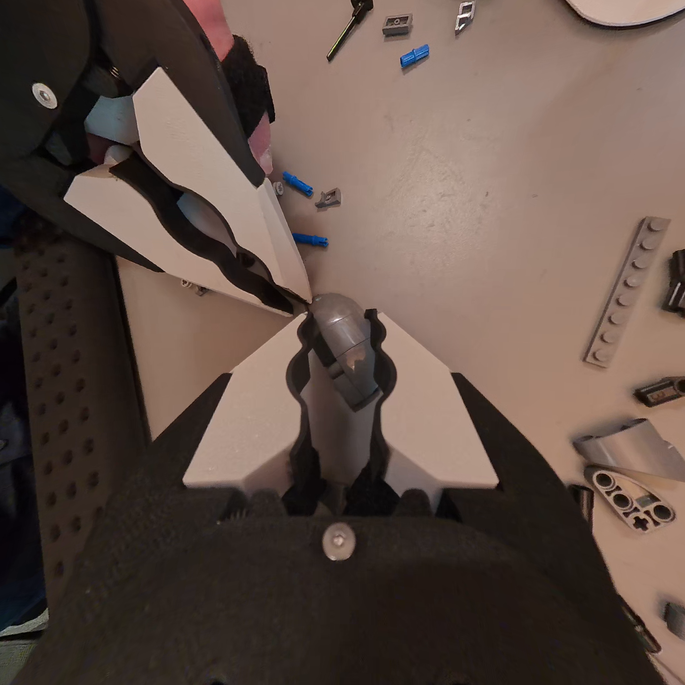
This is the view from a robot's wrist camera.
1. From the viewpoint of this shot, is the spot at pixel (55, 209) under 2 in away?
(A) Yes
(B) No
(B) No
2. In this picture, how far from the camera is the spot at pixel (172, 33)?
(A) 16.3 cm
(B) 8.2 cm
(B) 8.2 cm
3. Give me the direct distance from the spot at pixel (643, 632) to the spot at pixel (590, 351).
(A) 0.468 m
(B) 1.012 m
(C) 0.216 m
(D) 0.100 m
(D) 0.100 m
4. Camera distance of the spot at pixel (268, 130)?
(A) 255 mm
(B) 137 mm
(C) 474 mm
(B) 137 mm
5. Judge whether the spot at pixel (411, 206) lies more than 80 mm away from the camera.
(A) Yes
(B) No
(A) Yes
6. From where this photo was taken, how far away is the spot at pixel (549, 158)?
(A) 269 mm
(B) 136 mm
(B) 136 mm
